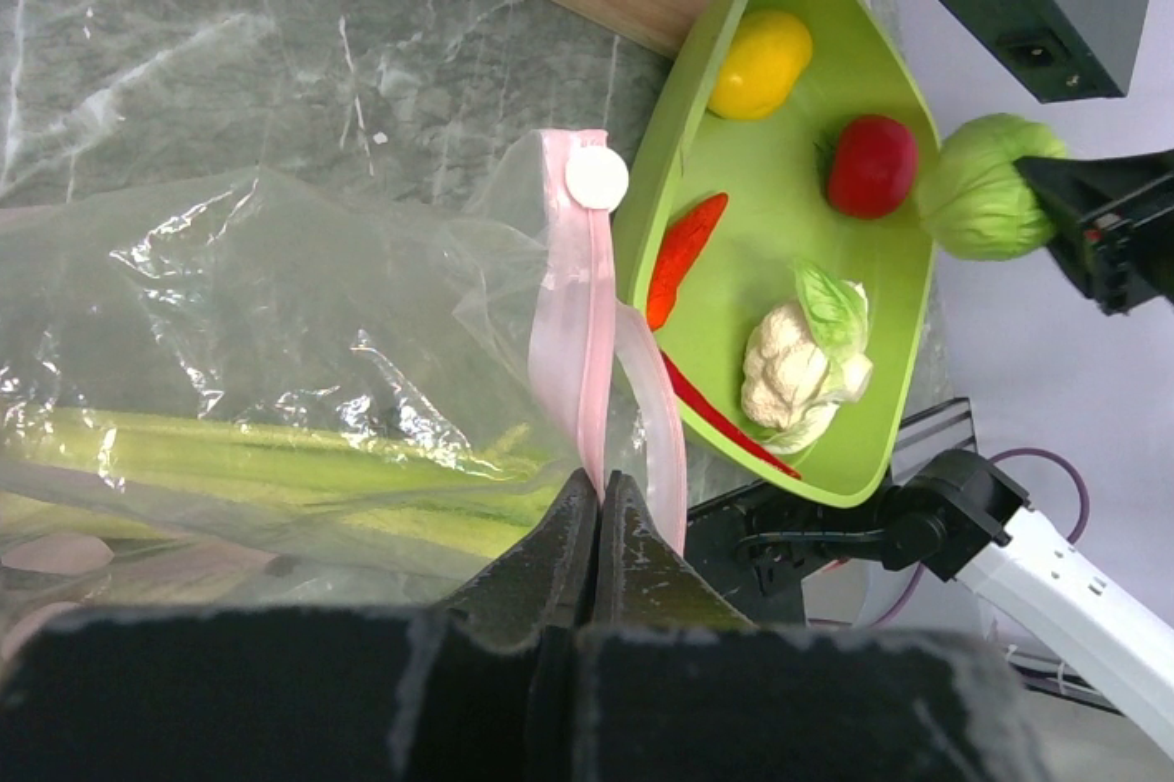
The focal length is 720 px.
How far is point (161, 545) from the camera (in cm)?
31.2
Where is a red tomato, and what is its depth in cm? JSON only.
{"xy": [876, 149], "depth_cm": 56.8}
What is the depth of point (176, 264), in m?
0.330
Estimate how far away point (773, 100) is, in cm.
50.9
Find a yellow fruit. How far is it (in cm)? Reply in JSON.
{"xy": [770, 53], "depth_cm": 49.1}
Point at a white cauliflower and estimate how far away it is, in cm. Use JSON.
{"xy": [803, 376], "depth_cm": 47.8}
